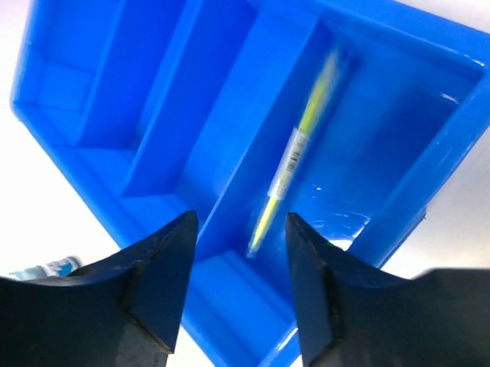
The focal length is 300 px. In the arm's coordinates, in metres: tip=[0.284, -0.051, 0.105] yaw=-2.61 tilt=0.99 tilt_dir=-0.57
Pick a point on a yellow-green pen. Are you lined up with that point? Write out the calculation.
Yellow-green pen: pixel (295, 153)
Where the gripper would land if it went straight down: (311, 204)
Offset right in the picture ≈ -0.005 m
Offset up in the picture ≈ 0.037 m
Picture right, in the arm's axes = (cos(yaw), sin(yaw)) = (cos(-2.61), sin(-2.61)) = (-0.862, -0.507)
Picture up, in the arm's axes = (-sin(yaw), cos(yaw)) = (0.507, -0.862)
Move = offset right * picture right + offset up * picture up = -0.005 * (-0.862, -0.507) + 0.037 * (0.507, -0.862) = (0.023, -0.029) m
Goal = tip + move = (0.284, -0.051) + (0.023, -0.029) = (0.307, -0.080) m
Distance to move = sqrt(0.023^2 + (-0.029)^2) = 0.037 m
Lined up (within 0.02 m)? 0.037 >= 0.02, so no
